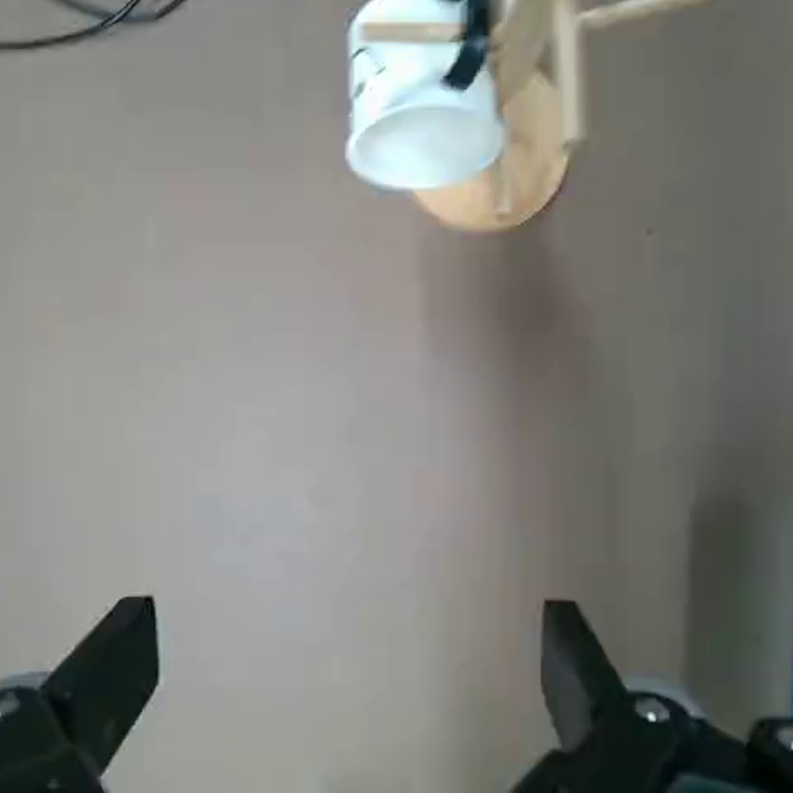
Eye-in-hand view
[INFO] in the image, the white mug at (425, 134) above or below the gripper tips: above
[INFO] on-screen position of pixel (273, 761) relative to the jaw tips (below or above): below
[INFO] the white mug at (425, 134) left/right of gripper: right
